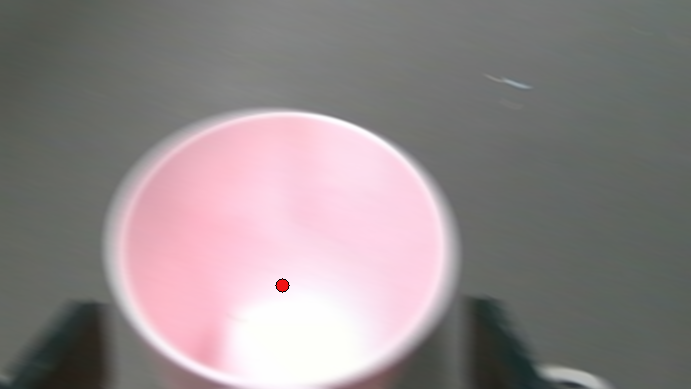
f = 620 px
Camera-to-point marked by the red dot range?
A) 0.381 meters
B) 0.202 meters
B
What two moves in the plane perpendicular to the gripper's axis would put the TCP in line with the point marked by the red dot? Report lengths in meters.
Left by 0.005 meters, up by 0.001 meters.
